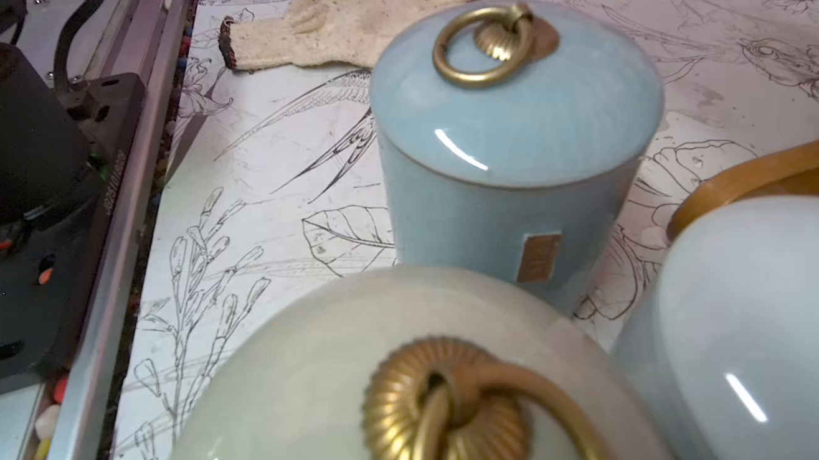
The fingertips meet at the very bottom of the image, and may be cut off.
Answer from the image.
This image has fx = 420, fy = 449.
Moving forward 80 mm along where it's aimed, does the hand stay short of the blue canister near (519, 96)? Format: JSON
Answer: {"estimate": false}
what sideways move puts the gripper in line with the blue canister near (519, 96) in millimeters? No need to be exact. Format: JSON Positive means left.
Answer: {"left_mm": -24}
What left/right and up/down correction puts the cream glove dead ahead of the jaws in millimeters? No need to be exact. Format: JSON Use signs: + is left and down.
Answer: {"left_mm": 58, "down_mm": -62}
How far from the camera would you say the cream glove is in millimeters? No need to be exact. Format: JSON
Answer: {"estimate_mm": 309}
